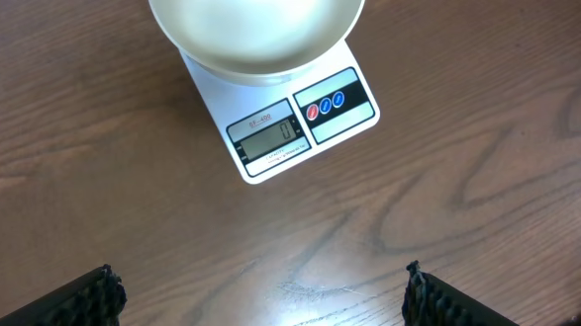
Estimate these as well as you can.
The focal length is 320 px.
How far are the pincers' tips from the grey display (meters)? 0.230 m
